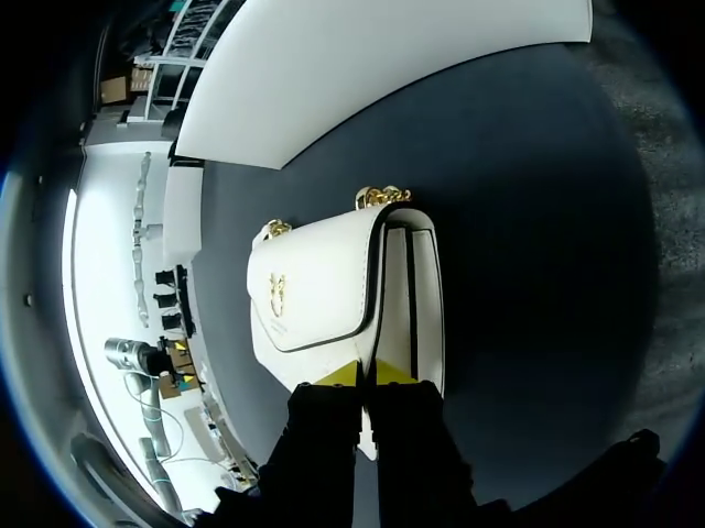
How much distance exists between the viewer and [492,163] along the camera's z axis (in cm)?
12.1

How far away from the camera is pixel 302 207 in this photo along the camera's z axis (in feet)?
0.812

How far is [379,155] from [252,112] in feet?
0.413

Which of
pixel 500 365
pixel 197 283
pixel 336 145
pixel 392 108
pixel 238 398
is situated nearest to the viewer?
pixel 500 365

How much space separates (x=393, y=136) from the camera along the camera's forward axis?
0.542ft

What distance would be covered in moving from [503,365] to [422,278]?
84 millimetres

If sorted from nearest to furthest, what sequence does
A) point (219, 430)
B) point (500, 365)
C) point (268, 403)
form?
point (500, 365), point (268, 403), point (219, 430)

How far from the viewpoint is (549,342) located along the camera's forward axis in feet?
0.349

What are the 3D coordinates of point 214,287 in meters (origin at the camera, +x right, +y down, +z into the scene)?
(-0.418, 0.041, 0.551)

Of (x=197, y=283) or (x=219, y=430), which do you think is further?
(x=219, y=430)

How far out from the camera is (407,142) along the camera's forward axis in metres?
0.159

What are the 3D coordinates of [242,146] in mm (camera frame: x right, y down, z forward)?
(-132, -137, 200)

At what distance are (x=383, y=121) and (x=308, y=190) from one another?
0.111 metres

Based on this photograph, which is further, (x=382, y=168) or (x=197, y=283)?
(x=197, y=283)

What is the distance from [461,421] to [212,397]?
3074 mm

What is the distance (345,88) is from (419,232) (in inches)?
5.73

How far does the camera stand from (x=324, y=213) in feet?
0.733

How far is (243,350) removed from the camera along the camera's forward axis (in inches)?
16.90

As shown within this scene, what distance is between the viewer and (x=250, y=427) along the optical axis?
21.70 inches

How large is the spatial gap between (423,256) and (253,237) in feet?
0.977

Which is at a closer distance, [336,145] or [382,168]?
[382,168]

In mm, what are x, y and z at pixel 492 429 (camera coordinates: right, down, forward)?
(98, 120, 128)

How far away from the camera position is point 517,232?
0.118 meters
